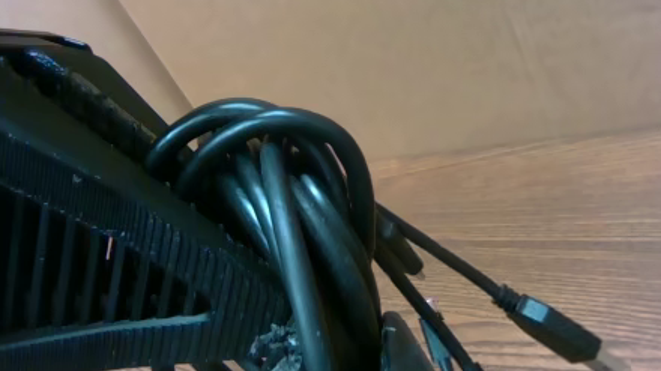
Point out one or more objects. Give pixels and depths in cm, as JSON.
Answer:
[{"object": "brown cardboard wall", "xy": [517, 9], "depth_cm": 47.4}]

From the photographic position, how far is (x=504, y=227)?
1.576 feet

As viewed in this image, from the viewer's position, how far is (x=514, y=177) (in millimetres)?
533

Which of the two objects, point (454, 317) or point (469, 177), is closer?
point (454, 317)

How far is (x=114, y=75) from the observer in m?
0.12

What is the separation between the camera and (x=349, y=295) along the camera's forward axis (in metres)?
0.08

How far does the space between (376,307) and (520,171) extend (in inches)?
19.39

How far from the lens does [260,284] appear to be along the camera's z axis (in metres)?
0.09

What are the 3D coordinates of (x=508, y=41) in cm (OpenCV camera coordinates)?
(19.2, -15.5, 50.3)

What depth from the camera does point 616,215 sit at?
0.41 m

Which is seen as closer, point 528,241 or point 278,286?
point 278,286

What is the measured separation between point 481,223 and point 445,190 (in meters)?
0.09

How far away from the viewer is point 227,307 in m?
0.09

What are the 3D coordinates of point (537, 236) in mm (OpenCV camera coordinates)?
(194, 48, 447)

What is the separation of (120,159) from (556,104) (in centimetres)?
52.1

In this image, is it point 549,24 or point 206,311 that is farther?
point 549,24

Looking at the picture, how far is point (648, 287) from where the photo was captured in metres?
0.35

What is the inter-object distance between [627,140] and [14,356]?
1.743ft
